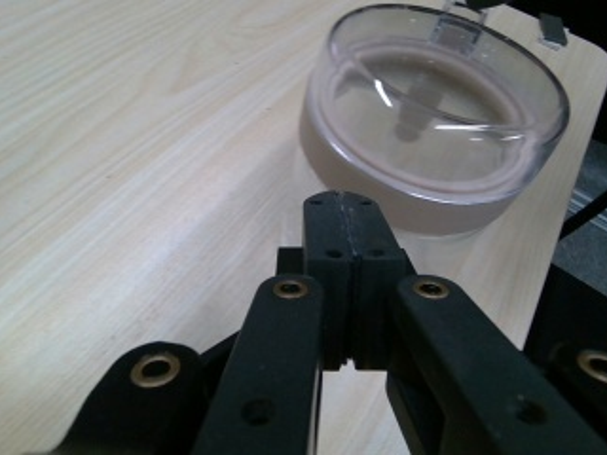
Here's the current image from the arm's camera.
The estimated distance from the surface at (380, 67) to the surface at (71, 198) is 16.1 cm.
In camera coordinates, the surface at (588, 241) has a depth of 107.9 cm.
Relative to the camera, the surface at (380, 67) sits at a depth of 15.3 cm.
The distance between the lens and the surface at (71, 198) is 20.7 cm.
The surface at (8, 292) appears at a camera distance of 17.7 cm.
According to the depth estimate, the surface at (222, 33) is 30.2 cm from the camera.
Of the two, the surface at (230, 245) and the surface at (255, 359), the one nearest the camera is the surface at (255, 359).
